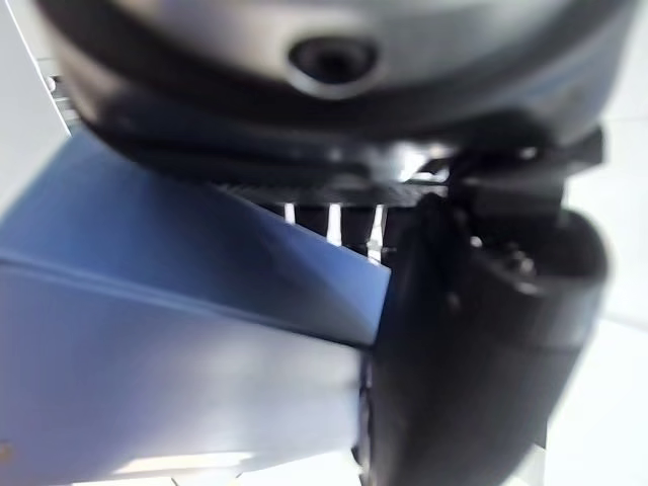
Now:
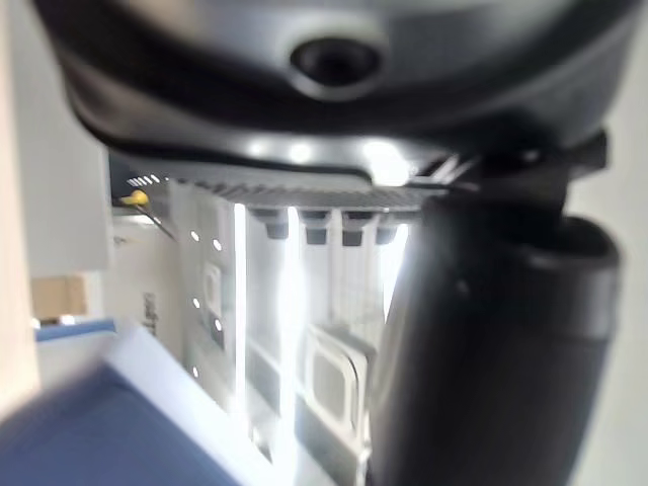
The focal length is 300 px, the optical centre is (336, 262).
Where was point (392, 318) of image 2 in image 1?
moved
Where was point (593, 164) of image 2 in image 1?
on the gripper
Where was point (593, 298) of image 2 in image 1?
moved
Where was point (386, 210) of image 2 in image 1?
moved
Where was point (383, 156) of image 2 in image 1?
moved
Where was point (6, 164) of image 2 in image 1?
out of view
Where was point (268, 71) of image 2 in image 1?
moved
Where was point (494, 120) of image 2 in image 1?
on the gripper
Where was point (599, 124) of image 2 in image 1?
on the gripper
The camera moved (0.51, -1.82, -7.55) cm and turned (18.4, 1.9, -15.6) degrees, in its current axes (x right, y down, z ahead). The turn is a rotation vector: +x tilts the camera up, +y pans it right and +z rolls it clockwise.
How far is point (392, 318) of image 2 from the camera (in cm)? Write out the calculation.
Match in image 1: it moved, so can't triangulate
Depth by eye ~ 6.4 cm
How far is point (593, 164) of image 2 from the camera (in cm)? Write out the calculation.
Match in image 1: it moves with the camera, so can't triangulate
Depth by eye ~ 4.7 cm
